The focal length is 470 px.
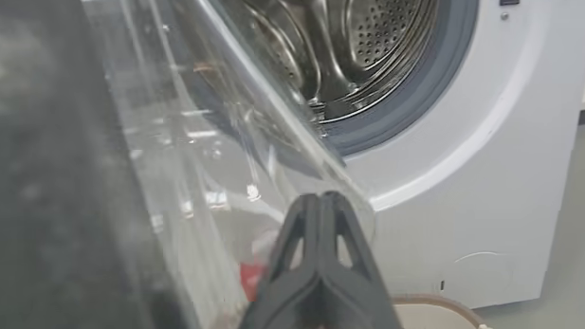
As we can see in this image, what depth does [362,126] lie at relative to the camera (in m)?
0.549

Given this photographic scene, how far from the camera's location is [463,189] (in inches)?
22.40

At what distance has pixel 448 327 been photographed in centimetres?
55.0

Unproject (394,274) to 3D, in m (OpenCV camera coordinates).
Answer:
(0.140, 0.153, 0.631)

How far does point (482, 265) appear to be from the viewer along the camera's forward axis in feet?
2.090

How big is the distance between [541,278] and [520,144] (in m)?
0.249

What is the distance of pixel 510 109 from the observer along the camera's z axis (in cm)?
51.9

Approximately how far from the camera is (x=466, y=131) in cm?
54.9

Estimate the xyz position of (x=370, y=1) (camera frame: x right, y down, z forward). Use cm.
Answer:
(14.0, -29.6, 84.6)

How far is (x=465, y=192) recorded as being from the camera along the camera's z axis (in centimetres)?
57.2

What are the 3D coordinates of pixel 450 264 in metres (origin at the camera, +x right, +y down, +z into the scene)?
(0.220, 0.140, 0.631)

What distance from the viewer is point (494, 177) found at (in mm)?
563

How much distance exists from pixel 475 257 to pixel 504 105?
0.224 m

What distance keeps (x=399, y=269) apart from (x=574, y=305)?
31.8cm

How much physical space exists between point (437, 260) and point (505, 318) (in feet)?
0.607

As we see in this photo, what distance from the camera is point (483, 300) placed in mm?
672

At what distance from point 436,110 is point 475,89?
0.165 ft
